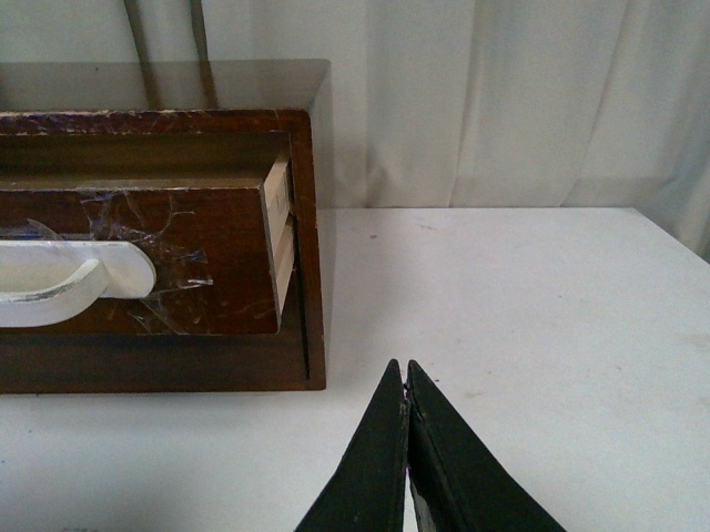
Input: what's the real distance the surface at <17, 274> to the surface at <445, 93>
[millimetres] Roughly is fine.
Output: 489 millimeters
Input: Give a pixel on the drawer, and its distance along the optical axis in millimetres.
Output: <223, 255>, 199 millimeters
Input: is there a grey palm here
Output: no
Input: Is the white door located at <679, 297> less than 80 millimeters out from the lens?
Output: not in frame
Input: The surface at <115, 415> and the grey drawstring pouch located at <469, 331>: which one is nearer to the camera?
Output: not in this picture
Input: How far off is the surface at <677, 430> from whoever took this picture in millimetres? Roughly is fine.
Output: 319 millimeters
